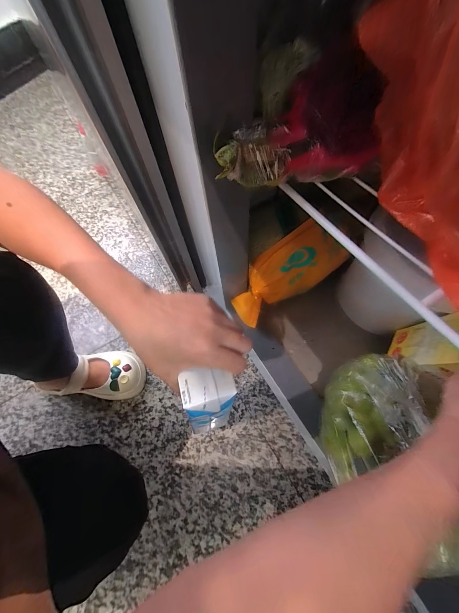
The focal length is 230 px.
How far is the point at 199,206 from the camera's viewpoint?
0.31m

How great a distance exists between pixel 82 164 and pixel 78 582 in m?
1.21

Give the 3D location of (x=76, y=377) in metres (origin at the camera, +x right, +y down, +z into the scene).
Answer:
(-0.336, 0.156, 0.508)

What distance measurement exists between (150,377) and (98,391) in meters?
0.12

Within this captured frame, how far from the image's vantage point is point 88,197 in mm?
882

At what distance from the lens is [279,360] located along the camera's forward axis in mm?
416

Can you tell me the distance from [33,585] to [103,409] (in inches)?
14.50

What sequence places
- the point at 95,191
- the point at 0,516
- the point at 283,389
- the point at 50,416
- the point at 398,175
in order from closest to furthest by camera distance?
the point at 398,175, the point at 0,516, the point at 283,389, the point at 50,416, the point at 95,191

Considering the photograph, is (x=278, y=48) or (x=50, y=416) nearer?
(x=278, y=48)

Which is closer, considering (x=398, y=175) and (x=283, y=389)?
(x=398, y=175)

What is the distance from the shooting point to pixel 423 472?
0.529ft

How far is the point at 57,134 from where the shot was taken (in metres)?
1.05

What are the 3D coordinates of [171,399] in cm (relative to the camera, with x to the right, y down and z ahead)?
(-14.4, 23.3, 57.6)

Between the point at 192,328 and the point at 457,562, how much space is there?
36.5 cm

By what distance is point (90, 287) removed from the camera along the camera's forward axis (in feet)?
0.70

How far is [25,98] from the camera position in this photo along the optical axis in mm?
1175

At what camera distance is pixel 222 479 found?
0.50 m

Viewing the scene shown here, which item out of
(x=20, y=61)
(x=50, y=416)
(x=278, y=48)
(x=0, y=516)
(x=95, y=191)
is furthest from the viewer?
(x=20, y=61)

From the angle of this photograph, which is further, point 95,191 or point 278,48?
point 95,191

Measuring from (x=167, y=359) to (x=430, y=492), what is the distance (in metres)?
0.22

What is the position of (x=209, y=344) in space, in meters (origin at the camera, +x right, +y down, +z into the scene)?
(-0.019, 0.036, 0.217)

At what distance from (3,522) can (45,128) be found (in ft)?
4.85

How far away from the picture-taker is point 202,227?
0.33 m
